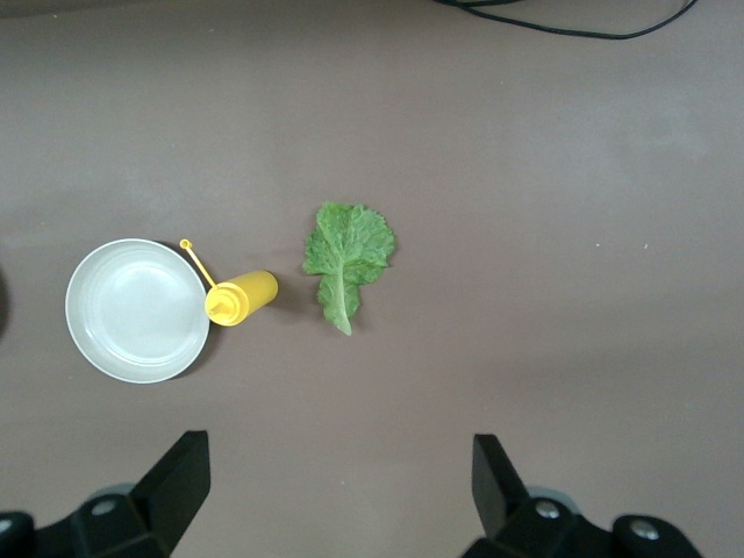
From the fingertips, how far forward (along the gripper axis) is the lettuce leaf (centimeters)? Reply in plain English.
Looks like 43.6 cm.
